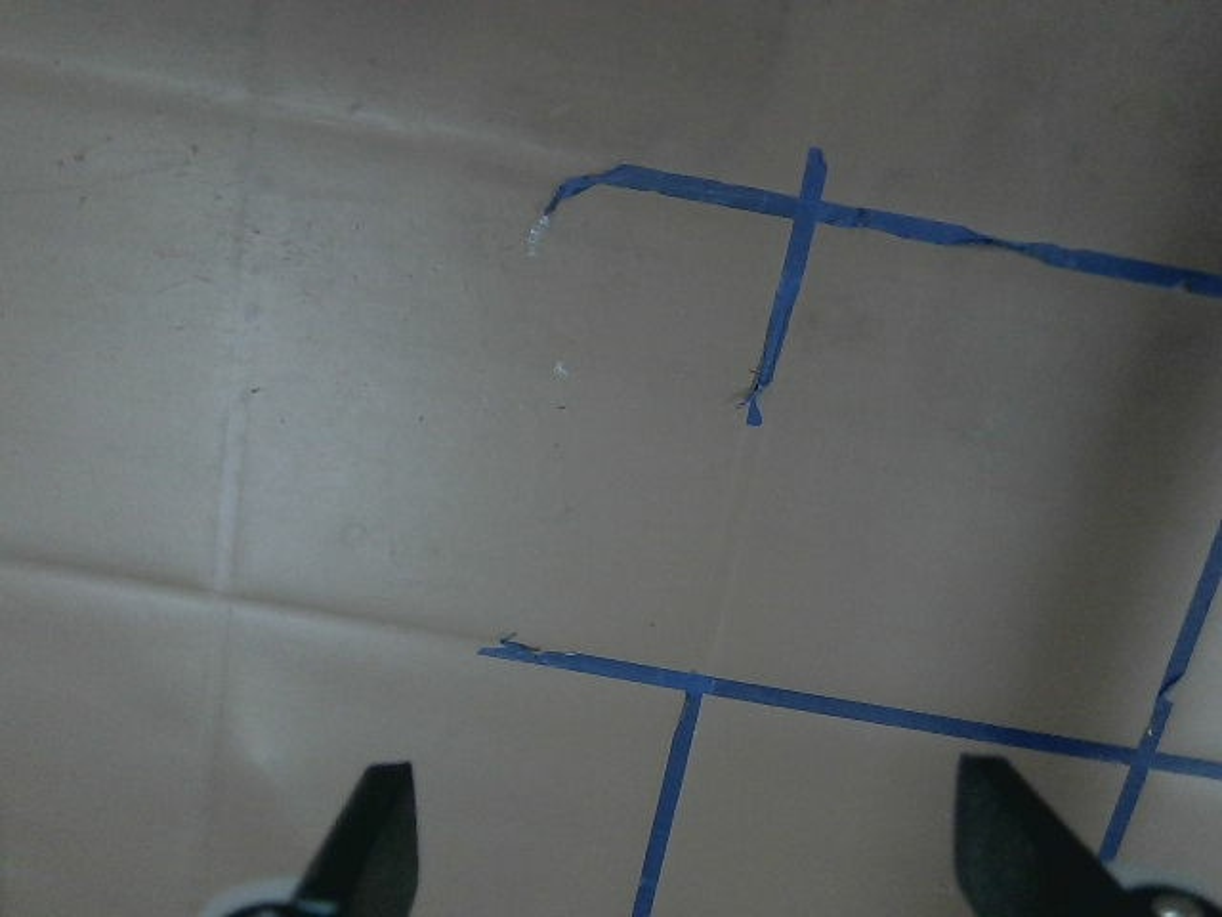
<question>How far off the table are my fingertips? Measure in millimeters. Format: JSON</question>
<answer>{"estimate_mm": 279}</answer>
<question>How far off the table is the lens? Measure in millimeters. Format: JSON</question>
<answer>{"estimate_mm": 421}</answer>
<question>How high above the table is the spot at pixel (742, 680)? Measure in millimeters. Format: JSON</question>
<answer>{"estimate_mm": 0}</answer>
